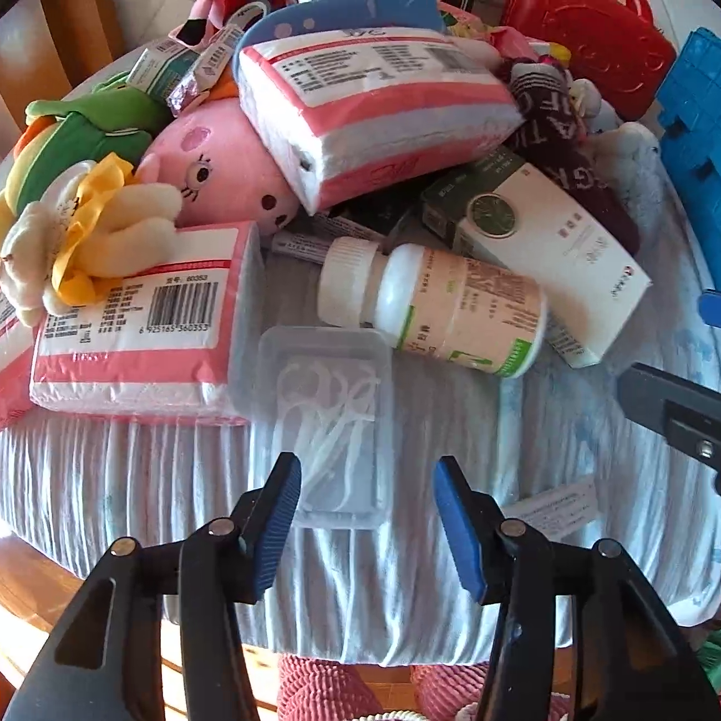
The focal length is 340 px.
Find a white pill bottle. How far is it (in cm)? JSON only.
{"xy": [437, 304], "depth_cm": 13.5}
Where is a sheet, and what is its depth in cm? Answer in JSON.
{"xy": [335, 574], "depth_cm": 13.1}
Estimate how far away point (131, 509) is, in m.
0.127
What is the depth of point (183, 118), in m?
0.128
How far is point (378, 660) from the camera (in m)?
0.118
